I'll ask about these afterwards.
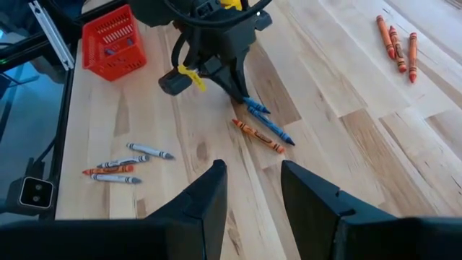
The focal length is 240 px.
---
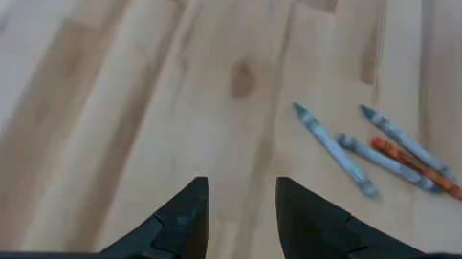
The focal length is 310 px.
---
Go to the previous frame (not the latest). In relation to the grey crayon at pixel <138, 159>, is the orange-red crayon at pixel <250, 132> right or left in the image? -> right
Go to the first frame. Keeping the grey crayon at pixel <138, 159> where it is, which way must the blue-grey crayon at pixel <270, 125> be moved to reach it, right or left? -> left
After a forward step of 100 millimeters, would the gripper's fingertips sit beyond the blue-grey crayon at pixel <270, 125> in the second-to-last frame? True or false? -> false
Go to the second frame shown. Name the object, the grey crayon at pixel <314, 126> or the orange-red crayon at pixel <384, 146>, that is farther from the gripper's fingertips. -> the orange-red crayon
